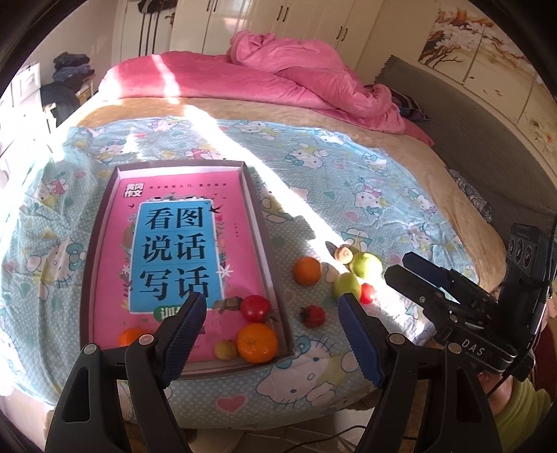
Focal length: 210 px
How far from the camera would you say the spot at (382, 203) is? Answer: Relative to the camera, the spot at (382, 203) sits at a depth of 44.6 centimeters.
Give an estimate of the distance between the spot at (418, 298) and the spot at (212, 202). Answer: Straight-line distance, the spot at (418, 298) to the spot at (212, 202): 28.8 centimeters.
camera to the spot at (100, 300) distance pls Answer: The spot at (100, 300) appears at a camera distance of 18.2 centimeters.
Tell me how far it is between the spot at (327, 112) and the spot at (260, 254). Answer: The distance of the spot at (327, 112) from the spot at (260, 254) is about 79.4 centimeters.
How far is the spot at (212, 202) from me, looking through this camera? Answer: The distance between the lens and the spot at (212, 202) is 31.3 centimeters.
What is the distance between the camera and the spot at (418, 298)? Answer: Looking through the camera, the spot at (418, 298) is about 12.7 centimeters away.
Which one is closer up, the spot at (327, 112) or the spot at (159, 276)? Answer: Out of the spot at (327, 112) and the spot at (159, 276), closest to the camera is the spot at (159, 276).
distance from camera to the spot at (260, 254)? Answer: The spot at (260, 254) lies at roughly 27.4 centimeters from the camera.
